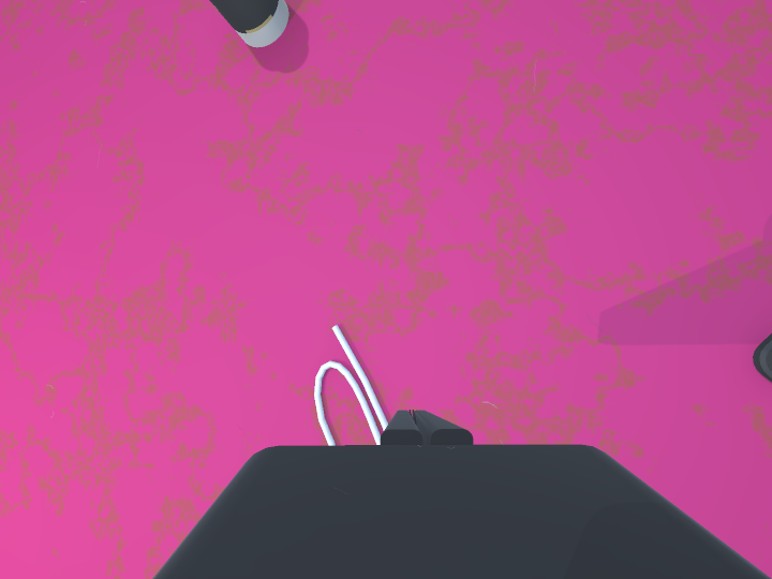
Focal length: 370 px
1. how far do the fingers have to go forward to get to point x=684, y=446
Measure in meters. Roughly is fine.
0.05 m.
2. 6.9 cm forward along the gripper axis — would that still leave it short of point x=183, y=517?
Yes.
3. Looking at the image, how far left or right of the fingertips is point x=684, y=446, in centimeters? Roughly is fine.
Right: 15 cm.
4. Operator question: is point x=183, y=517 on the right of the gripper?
No.
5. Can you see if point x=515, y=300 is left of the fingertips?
No.
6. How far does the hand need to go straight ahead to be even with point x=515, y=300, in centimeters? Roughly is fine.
8 cm.
